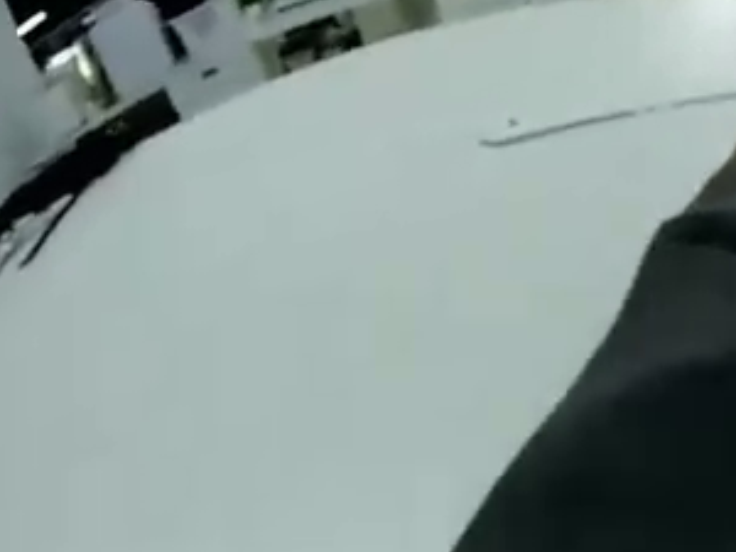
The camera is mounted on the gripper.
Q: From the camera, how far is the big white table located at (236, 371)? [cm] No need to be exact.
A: 27
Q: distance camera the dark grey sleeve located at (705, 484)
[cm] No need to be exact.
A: 11
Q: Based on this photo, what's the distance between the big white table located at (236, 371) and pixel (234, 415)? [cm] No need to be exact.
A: 3
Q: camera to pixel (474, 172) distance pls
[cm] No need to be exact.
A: 36
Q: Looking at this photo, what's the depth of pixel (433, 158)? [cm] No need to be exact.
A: 40
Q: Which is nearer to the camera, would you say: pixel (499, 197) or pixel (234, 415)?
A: pixel (234, 415)
